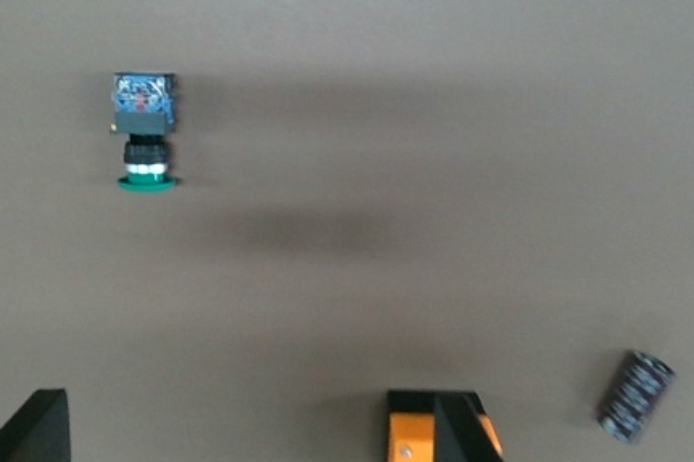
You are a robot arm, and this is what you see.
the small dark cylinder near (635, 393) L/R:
Right.
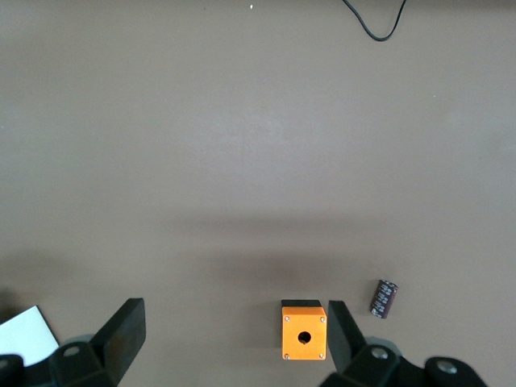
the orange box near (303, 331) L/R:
Right.
